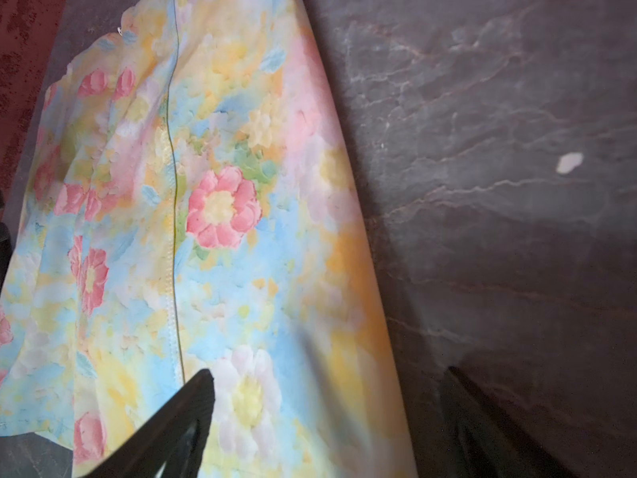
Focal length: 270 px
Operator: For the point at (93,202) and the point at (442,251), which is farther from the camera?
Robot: The point at (93,202)
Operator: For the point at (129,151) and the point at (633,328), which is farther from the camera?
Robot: The point at (129,151)
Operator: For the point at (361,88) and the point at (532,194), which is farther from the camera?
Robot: The point at (361,88)
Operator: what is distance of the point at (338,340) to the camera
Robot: About 9.8 centimetres
